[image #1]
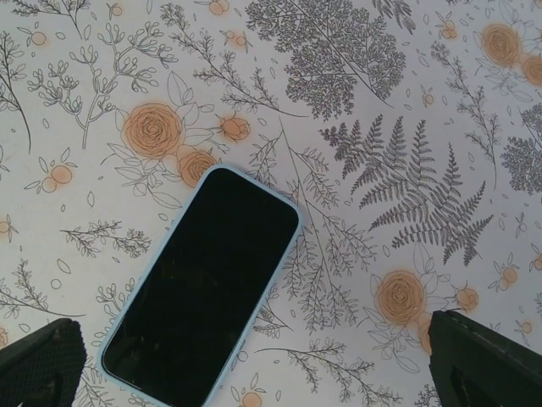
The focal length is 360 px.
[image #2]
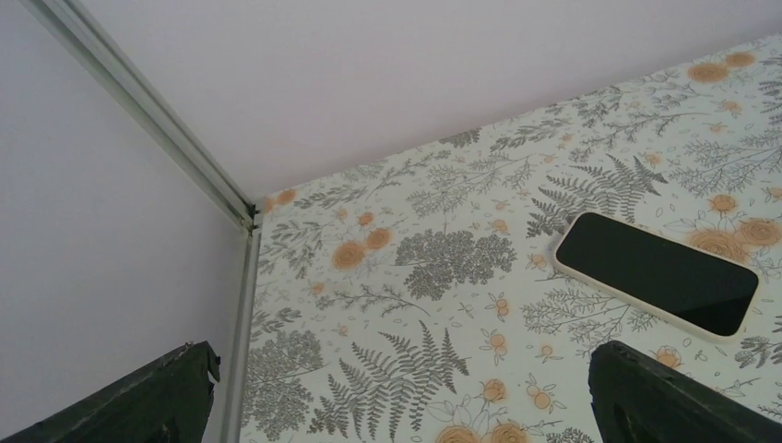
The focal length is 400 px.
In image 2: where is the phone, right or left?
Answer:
right
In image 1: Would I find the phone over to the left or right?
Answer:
left
